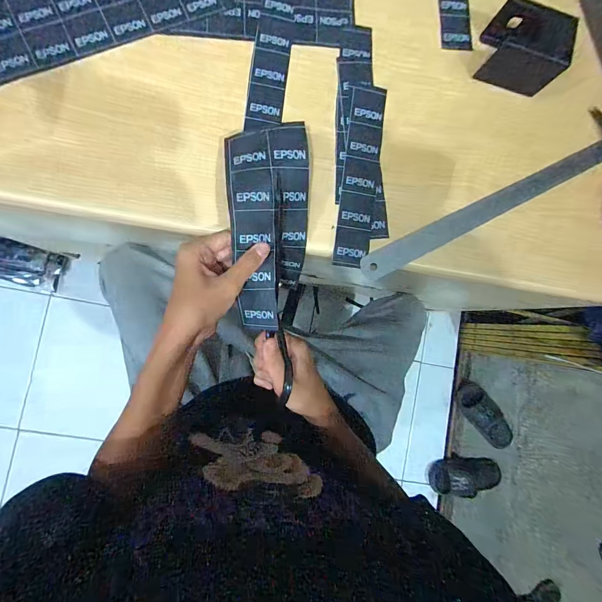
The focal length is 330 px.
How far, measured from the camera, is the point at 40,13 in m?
0.340

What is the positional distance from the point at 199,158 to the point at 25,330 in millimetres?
1068

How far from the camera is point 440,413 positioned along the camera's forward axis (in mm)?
1150

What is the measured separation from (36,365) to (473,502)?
1471mm

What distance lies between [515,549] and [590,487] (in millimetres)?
344

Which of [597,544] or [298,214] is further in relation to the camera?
[597,544]

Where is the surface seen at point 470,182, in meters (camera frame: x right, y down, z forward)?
(0.201, -0.141, 0.396)

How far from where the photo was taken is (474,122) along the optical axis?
40.4 centimetres

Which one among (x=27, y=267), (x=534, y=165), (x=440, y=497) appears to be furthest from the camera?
(x=440, y=497)

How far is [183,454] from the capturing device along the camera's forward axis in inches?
14.77

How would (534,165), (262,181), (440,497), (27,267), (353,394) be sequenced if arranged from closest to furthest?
(262,181) → (534,165) → (353,394) → (27,267) → (440,497)

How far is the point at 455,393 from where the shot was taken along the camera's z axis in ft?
3.814

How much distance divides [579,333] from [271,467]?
765 mm

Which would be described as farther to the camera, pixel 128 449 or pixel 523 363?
pixel 523 363

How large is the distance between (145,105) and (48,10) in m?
0.134

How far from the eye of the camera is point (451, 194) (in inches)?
15.45

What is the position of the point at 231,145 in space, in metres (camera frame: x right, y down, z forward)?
(-0.070, -0.156, 0.335)

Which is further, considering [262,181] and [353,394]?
[353,394]

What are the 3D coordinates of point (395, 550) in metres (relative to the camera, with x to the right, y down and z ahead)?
(0.099, 0.261, 0.350)

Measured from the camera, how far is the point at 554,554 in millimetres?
1183

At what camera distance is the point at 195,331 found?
0.309m

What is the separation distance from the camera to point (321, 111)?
0.374 metres

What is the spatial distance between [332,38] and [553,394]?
1.309 m
